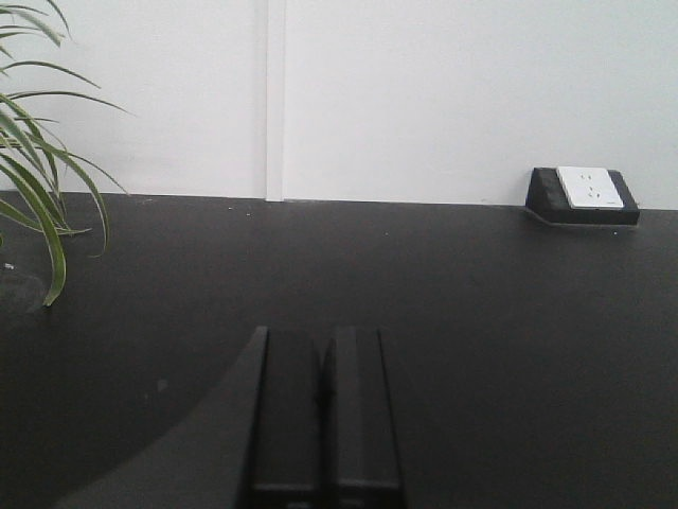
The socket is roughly 8.9 centimeters across.
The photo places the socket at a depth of 83.5 centimeters.
